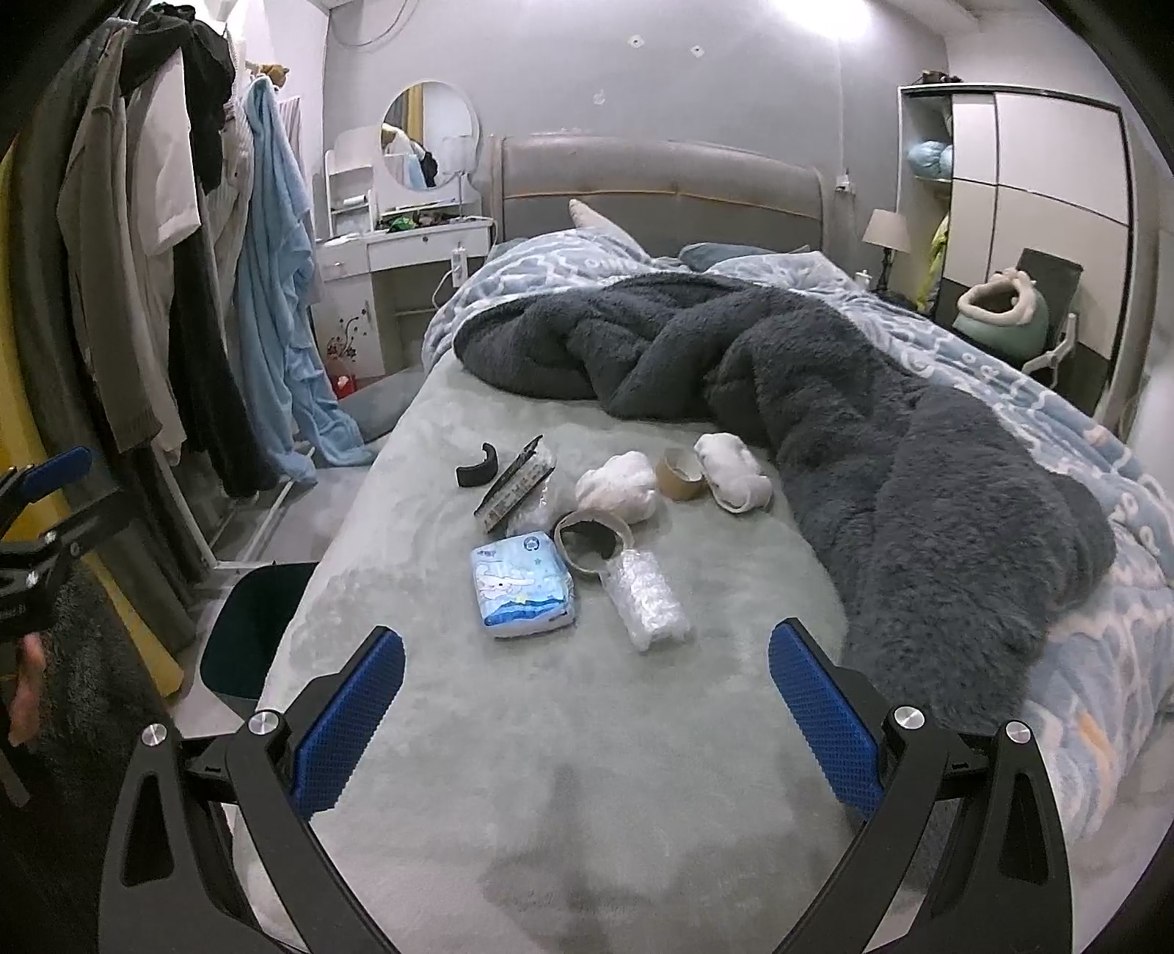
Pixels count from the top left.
Do you know how wide the blue tissue pack is, in centimeters? Digits only. Answer: 6.1
Depth reading at the blue tissue pack, in centimeters? Digits only. Answer: 27.6
If you measured straight from the grey bed sheet at [569, 789] to the blue tissue pack at [523, 584] with a ruler, what would you get, in centimeters? Digits only. Answer: 13.1
Tell me the distance between the camera and the grey bed sheet at [569, 789]. Answer in centimeters. Digits only. Answer: 18.0
